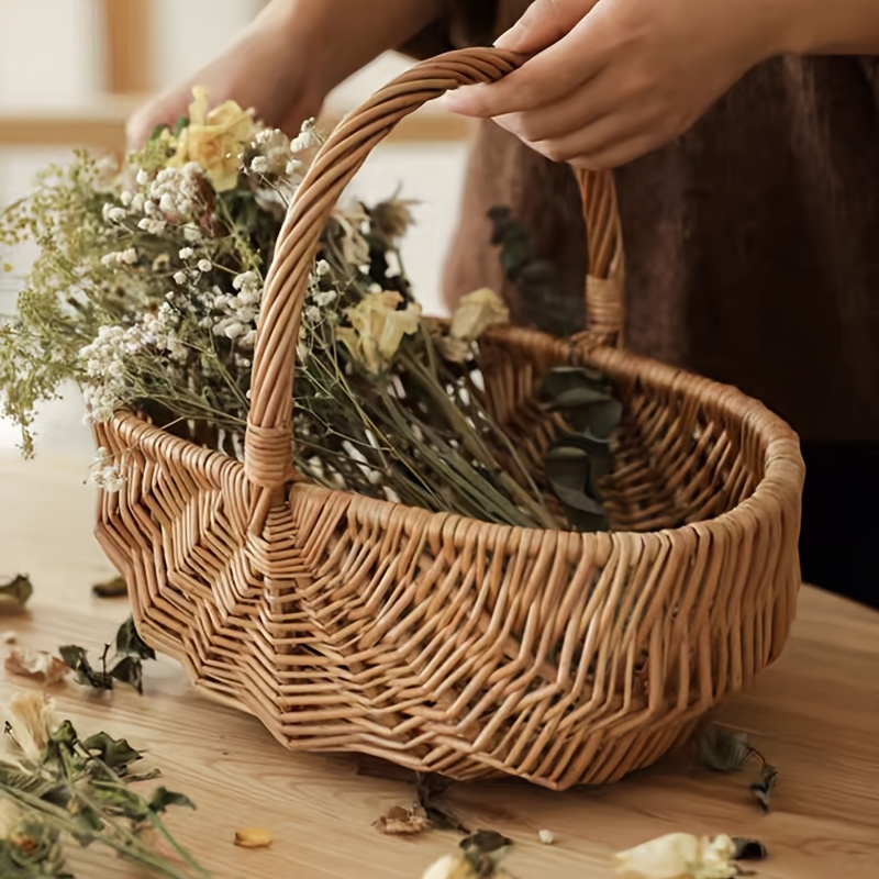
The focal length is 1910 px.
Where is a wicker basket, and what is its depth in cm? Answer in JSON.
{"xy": [455, 582], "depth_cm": 93.7}
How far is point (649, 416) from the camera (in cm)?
118.8
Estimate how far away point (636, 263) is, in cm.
132.8
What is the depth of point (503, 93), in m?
0.989
